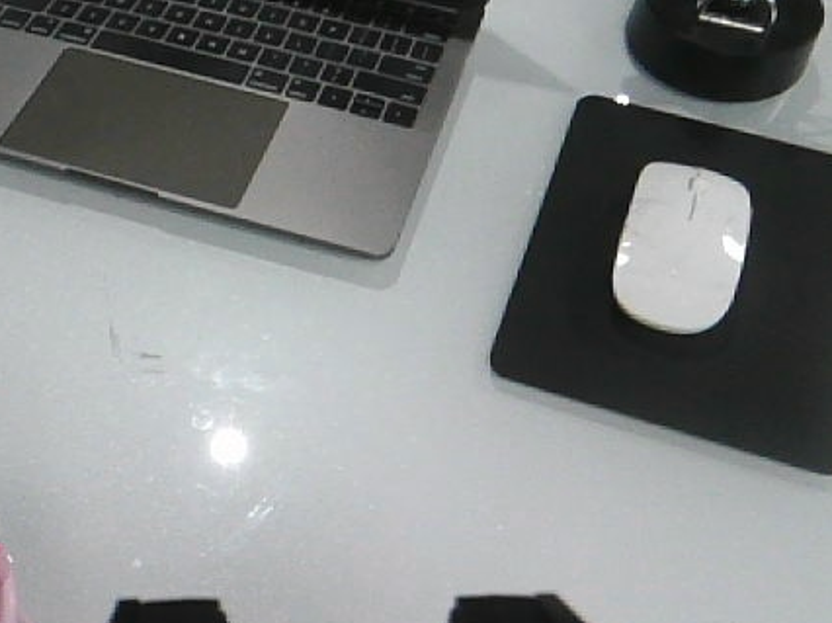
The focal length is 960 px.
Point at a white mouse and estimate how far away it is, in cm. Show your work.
Location: (688, 217)
Endpoints: (621, 234), (740, 264)
Size in pixels = sqrt((740 - 621)**2 + (264 - 234)**2) = 123 px
Actual size ~ 5.7 cm
Depth = focal length * actual size / size in pixels = 960 * 5.7 / 123 = 44.5 cm
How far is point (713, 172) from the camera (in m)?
0.526
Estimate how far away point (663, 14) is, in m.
0.552
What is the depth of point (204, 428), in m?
0.436
